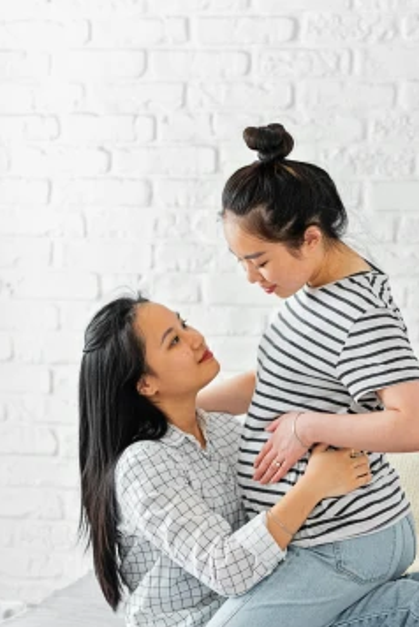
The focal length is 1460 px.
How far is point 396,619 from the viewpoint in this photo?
6.40 ft

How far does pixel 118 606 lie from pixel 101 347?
389mm

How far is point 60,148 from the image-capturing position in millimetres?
3240

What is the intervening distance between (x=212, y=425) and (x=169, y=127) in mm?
1130

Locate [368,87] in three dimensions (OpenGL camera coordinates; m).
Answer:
(0.33, 0.47, -3.06)

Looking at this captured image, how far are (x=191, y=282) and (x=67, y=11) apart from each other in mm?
644

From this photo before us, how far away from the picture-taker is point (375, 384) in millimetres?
1928

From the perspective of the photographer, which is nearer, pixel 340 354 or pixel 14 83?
pixel 340 354

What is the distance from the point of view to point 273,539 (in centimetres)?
188

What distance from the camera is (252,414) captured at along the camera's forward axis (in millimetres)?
2098

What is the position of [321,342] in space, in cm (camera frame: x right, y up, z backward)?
(15, -4, -200)

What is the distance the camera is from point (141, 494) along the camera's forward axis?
1.94 m

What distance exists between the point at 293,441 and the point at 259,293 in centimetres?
120

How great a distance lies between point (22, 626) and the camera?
2.22 metres

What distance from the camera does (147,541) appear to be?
2022 mm

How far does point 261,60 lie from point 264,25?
0.24 ft

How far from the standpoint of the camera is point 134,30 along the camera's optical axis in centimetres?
319

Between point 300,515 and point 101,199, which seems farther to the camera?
point 101,199

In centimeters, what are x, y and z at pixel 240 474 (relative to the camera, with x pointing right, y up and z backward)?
(4, -23, -209)

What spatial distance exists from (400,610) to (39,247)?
1550 mm
